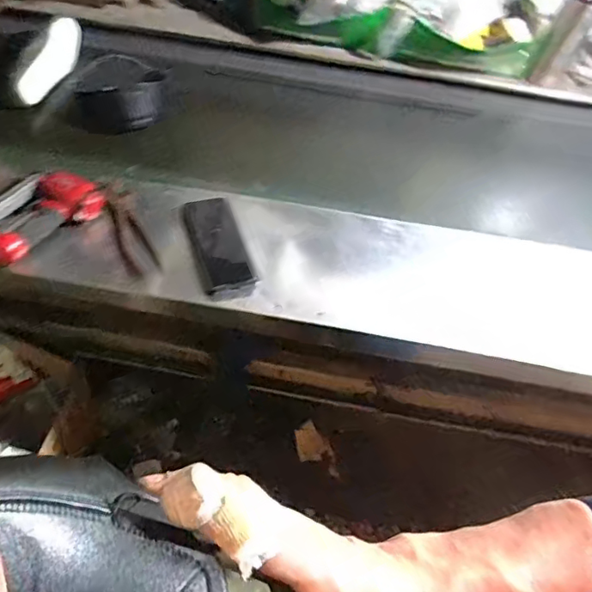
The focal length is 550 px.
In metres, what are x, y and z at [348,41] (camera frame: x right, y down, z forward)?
(0.112, -0.556, 1.187)

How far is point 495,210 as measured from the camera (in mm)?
1405

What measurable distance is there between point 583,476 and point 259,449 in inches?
33.15

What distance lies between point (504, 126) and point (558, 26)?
0.220 m

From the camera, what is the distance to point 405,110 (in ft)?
4.078

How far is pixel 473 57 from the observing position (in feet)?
3.878

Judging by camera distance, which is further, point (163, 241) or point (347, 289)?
point (347, 289)

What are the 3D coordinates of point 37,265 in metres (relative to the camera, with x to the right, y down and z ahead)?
(-0.383, -0.045, 0.773)

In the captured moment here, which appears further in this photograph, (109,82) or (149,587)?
(109,82)

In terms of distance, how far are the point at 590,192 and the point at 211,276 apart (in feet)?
3.303

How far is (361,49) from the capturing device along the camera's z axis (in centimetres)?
120.8

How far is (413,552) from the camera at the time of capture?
385 mm

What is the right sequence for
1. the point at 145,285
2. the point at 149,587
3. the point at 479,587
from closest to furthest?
the point at 149,587 → the point at 479,587 → the point at 145,285

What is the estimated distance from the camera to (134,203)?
87.0 centimetres

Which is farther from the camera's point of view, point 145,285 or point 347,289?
point 347,289

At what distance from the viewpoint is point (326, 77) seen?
123.1cm

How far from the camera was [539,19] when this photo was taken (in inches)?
47.10

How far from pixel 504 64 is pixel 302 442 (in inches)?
41.86

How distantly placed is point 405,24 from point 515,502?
125.3 cm

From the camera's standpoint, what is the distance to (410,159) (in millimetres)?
1306

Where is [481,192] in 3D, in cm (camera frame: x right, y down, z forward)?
(43.3, -25.2, 137.5)

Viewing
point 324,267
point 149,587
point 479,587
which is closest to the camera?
point 149,587

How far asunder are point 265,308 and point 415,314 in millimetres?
279
